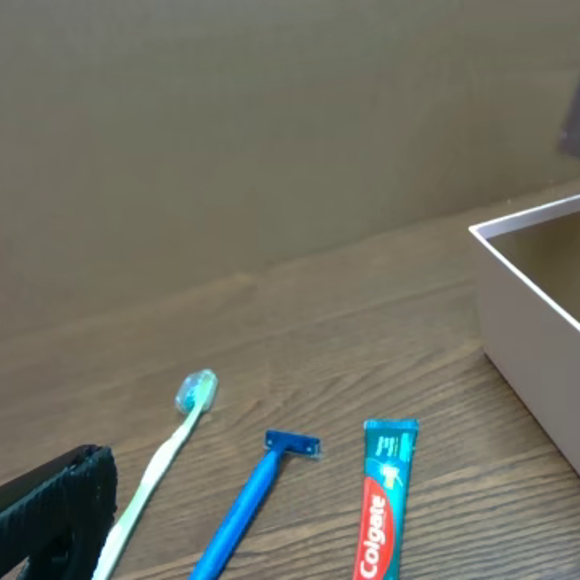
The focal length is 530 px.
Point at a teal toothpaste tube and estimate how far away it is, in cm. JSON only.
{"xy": [390, 435], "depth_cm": 33.1}
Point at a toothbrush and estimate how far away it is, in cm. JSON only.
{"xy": [194, 397], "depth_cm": 40.9}
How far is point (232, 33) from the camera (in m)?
0.497
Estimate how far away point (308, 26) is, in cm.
50.6
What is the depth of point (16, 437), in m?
0.434
